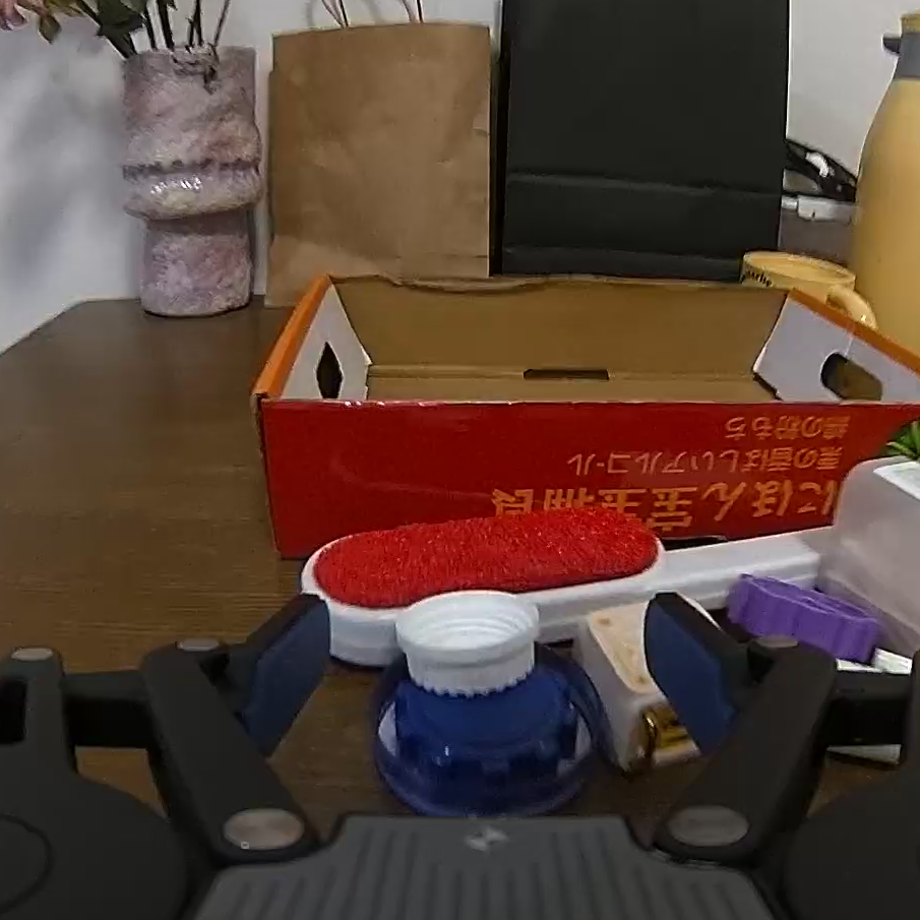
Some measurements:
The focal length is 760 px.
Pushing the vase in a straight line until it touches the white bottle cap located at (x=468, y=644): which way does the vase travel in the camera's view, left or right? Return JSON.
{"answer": "right"}
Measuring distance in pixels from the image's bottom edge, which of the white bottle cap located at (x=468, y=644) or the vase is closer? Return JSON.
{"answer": "the white bottle cap"}
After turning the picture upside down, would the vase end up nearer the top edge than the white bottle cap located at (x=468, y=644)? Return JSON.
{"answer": "no"}
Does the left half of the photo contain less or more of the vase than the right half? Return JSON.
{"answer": "more"}
